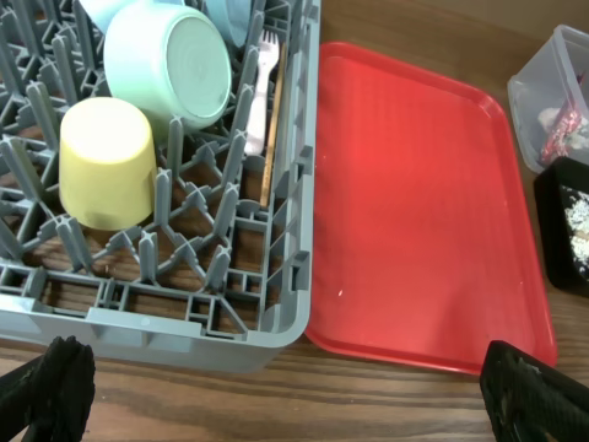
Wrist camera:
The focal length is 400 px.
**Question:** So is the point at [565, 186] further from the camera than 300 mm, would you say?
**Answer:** yep

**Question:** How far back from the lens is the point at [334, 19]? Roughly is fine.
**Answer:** 58 cm, roughly.

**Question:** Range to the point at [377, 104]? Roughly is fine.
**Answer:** 52 cm from the camera.

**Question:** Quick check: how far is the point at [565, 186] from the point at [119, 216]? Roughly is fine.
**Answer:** roughly 59 cm

